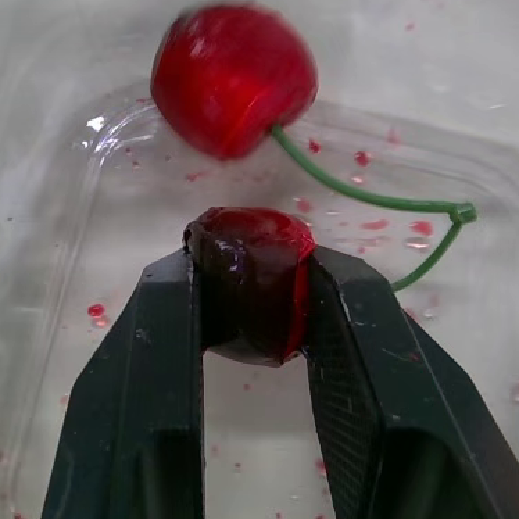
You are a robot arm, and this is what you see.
For the red cherry at (233, 72), the width is 0.034 m.
